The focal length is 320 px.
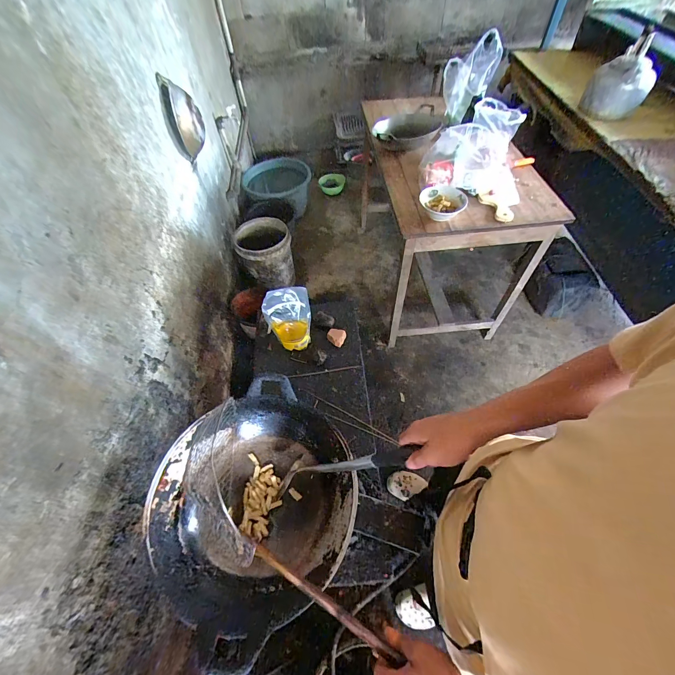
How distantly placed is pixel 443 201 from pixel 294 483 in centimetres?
102.1

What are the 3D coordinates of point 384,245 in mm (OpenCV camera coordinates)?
(334, -660, 2285)

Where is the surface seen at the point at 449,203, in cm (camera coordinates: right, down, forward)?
(38.4, -46.1, 109.9)

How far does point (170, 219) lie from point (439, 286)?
1451 millimetres

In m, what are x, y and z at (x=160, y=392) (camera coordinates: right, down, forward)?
(-0.552, 0.173, 1.001)

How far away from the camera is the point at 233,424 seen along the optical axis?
0.801 meters

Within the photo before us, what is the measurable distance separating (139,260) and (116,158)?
0.285 meters

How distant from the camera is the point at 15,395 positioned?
0.554m

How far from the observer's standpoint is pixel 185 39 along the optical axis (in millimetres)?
1615

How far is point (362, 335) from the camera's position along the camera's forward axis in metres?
1.769

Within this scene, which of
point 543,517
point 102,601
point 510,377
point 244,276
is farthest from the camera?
point 244,276

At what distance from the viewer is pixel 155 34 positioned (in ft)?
4.222

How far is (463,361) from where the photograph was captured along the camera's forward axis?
173.8 centimetres

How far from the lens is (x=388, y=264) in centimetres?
219.6

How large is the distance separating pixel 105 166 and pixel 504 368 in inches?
73.52

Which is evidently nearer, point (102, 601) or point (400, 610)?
point (102, 601)

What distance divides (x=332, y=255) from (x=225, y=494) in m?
1.778

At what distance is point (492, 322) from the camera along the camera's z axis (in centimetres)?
162.1

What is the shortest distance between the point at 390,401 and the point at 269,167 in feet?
6.448

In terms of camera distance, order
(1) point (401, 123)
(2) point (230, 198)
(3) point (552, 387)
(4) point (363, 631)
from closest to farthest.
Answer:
(3) point (552, 387)
(4) point (363, 631)
(1) point (401, 123)
(2) point (230, 198)

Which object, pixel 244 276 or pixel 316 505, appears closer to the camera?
pixel 316 505

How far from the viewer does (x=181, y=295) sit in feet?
4.059

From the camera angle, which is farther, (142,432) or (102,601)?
(142,432)
